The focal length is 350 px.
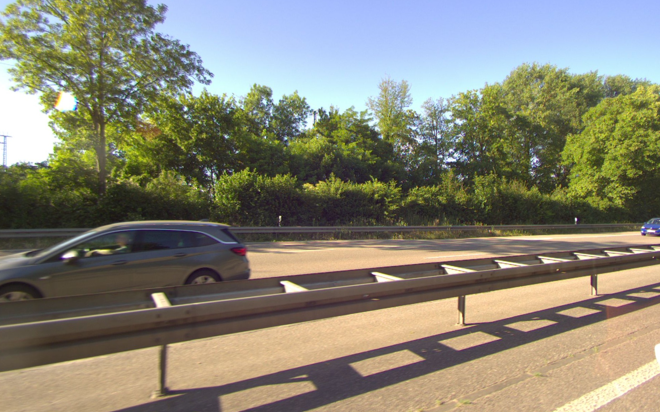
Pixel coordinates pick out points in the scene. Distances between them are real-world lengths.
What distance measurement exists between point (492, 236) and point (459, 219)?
535cm

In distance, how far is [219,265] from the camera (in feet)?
22.0

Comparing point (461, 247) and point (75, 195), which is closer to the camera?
point (461, 247)

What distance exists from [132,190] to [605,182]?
165 ft

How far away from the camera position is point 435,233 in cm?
2302

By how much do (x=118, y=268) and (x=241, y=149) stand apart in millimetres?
29435

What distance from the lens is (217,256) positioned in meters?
6.72

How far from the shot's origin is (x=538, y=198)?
1270 inches

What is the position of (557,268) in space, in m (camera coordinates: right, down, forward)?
(3.92, 1.03, 6.06)

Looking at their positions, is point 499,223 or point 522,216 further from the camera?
point 522,216

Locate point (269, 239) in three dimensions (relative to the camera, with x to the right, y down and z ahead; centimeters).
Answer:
(-125, 67, 730)

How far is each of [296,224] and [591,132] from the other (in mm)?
41747

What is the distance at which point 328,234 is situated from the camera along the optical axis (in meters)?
20.5

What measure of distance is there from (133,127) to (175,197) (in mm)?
4111

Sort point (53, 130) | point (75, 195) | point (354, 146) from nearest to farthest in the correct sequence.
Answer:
1. point (75, 195)
2. point (53, 130)
3. point (354, 146)

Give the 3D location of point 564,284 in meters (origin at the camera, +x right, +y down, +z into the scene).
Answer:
(5.56, 1.78, 8.33)

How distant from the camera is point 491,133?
54.4 meters

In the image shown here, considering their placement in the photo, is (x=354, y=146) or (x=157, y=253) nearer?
(x=157, y=253)

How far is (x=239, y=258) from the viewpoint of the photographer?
6904mm

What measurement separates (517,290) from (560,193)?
1367 inches

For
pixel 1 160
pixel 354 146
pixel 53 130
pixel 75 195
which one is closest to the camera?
pixel 75 195

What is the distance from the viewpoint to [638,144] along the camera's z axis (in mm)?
39970

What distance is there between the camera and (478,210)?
92.4 ft
